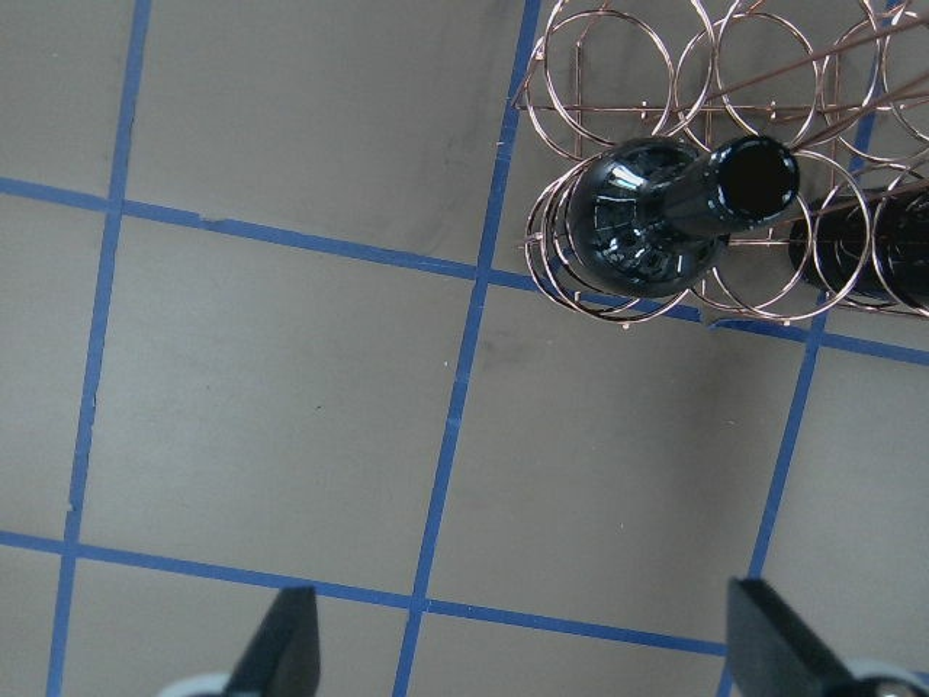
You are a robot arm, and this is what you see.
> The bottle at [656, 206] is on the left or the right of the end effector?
Right, that's it.
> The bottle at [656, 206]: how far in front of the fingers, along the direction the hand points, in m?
0.11m or so.
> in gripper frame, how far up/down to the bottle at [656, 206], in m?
Move the gripper 0.10m up.
